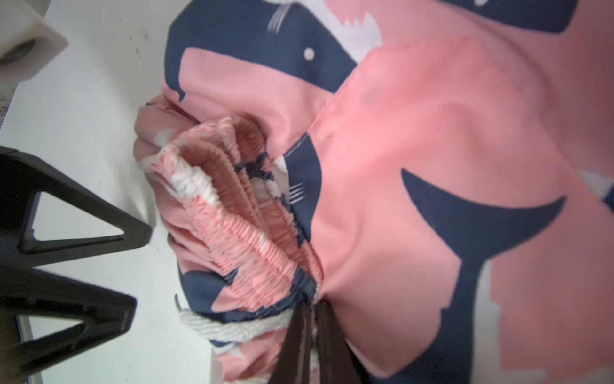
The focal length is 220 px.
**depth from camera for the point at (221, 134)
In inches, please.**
3.7 in

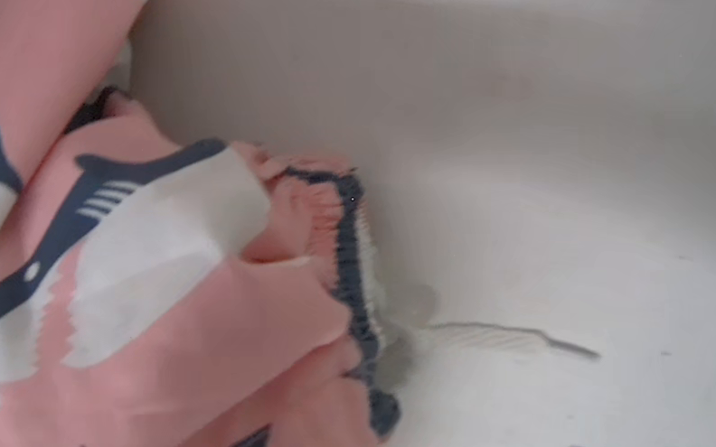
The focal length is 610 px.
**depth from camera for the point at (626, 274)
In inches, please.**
7.4 in

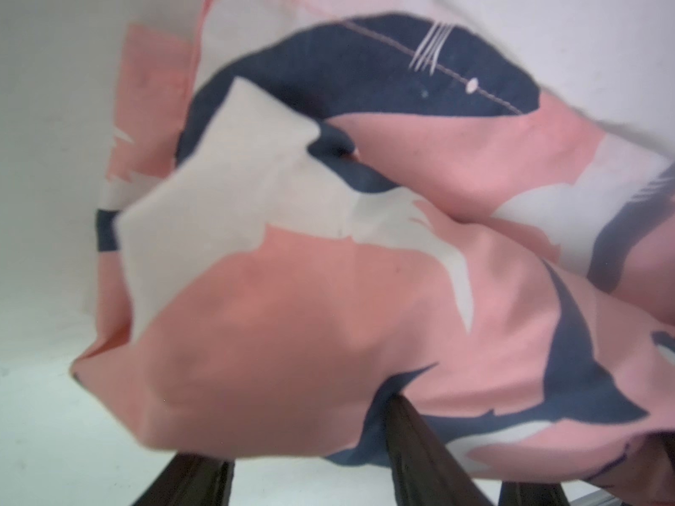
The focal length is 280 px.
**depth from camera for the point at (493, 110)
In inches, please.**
3.8 in

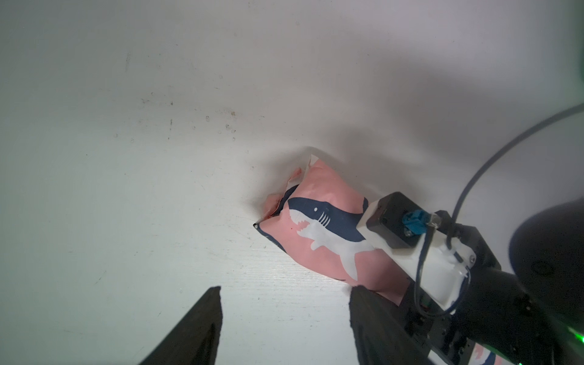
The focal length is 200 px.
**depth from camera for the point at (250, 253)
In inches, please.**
9.4 in

